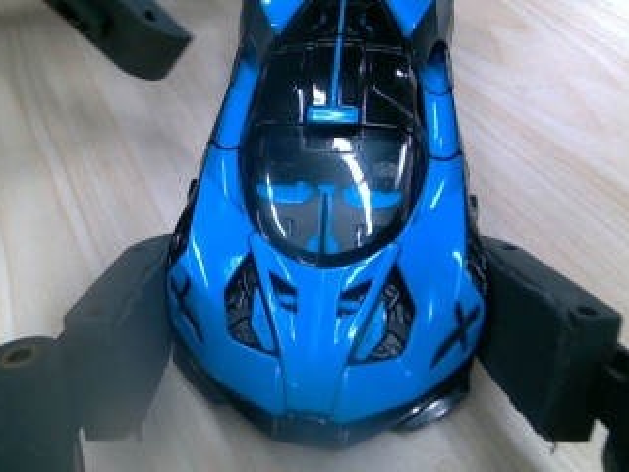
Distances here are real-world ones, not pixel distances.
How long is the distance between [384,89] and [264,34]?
0.107 ft

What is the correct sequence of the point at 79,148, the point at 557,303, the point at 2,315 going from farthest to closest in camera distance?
1. the point at 79,148
2. the point at 2,315
3. the point at 557,303

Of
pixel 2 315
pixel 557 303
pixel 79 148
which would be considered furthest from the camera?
pixel 79 148

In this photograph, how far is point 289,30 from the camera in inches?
3.77

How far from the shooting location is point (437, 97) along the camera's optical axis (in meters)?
0.095

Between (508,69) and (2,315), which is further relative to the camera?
(508,69)

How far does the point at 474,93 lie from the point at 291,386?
0.405 ft

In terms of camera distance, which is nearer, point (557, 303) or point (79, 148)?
point (557, 303)

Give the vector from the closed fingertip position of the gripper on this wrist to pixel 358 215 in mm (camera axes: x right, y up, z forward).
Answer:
(9, 10, -33)

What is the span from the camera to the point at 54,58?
0.167 metres

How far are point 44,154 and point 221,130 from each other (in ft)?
0.286

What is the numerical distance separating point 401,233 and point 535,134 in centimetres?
8.7

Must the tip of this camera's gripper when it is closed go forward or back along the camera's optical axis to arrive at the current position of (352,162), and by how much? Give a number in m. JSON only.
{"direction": "back", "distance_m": 0.030}

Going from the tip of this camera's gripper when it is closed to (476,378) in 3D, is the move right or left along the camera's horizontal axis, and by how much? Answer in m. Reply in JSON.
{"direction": "right", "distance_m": 0.036}

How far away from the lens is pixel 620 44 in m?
0.162

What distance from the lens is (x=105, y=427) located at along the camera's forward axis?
6.5cm

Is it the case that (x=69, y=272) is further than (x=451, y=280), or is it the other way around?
(x=69, y=272)

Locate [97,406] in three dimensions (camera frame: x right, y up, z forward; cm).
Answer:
(-3.4, -2.6, 6.3)

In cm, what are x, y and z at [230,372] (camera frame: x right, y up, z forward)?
(-1.5, -2.4, 7.3)

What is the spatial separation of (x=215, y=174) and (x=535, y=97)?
11.8cm

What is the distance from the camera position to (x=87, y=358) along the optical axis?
2.40 inches

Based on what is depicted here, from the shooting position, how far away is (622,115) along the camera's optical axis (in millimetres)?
144

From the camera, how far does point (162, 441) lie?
0.094m

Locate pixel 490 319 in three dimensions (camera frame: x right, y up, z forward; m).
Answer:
(0.032, -0.016, 0.082)

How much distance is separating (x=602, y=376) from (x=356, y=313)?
0.036 metres

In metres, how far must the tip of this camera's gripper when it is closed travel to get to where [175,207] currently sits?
0.047

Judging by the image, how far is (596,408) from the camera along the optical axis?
0.219ft
